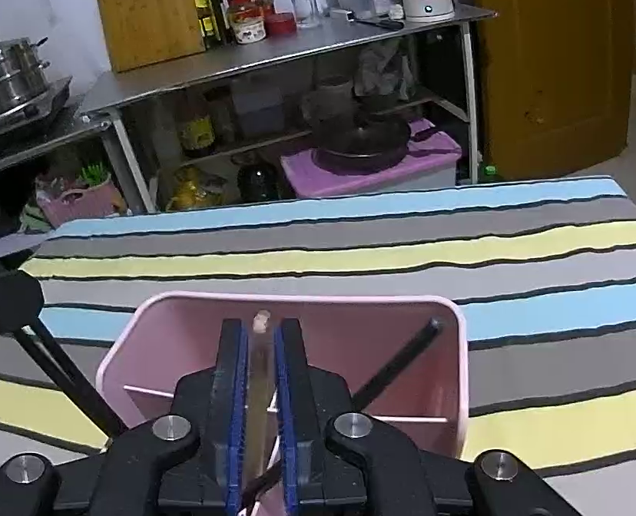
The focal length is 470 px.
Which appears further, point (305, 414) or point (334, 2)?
point (334, 2)

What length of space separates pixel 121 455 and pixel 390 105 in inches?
62.64

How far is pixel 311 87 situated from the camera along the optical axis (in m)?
1.555

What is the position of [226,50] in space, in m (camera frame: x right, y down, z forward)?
(-0.264, -0.616, 1.290)

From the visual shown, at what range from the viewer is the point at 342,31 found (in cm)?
121.8

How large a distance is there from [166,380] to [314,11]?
1439 millimetres

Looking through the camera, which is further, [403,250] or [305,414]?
[403,250]

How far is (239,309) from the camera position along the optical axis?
216 mm

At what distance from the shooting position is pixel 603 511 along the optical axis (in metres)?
0.208

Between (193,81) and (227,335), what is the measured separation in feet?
3.593

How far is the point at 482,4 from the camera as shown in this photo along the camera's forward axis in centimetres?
125.5

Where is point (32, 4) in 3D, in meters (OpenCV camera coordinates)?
(-0.929, -0.835, 1.187)

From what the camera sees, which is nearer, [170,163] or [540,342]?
[540,342]

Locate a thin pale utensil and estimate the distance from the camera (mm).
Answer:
(260, 369), 116 mm

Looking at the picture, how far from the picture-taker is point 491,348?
0.325m

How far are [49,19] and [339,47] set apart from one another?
3.227ft

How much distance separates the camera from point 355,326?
0.205m

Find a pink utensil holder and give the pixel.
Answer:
(422, 315)

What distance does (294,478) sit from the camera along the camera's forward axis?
7.3 centimetres
